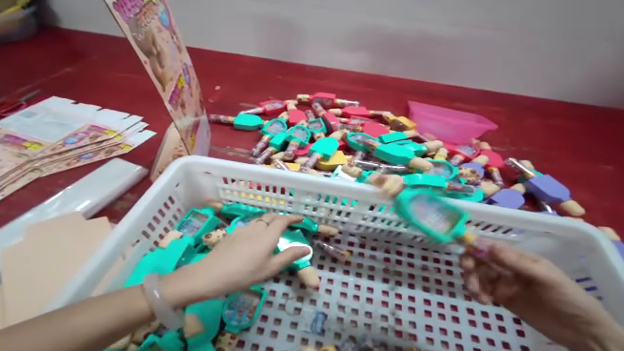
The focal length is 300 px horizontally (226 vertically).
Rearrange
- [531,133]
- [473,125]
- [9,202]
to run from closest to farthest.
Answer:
[9,202] < [473,125] < [531,133]

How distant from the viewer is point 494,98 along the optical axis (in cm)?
106.4

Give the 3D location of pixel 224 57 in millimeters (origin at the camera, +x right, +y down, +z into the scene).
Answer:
(-330, -580, 1043)

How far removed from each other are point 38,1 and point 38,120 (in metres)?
0.798

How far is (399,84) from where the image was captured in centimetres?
104.6

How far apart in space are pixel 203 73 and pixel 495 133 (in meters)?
0.946

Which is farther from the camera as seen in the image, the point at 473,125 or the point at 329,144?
the point at 473,125

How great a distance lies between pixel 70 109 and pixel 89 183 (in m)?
0.349

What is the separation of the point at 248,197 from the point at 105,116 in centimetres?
52.8

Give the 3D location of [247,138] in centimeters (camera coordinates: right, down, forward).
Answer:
(-17.0, -12.5, 75.4)

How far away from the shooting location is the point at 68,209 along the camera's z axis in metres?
0.528

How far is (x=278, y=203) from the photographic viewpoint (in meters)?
0.531

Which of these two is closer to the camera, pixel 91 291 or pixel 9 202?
pixel 91 291

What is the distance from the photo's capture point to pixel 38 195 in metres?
0.576

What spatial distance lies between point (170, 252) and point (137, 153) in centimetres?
39.5

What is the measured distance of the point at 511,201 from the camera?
686mm

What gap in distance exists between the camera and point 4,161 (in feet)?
1.970

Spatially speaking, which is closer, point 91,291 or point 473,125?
point 91,291

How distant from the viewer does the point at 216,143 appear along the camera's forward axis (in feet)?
2.451

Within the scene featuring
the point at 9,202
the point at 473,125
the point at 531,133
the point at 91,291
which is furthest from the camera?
the point at 531,133

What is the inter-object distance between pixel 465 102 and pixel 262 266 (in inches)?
38.60

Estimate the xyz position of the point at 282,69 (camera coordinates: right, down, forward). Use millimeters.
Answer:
(-114, -521, 1059)

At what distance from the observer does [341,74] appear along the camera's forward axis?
3.508ft
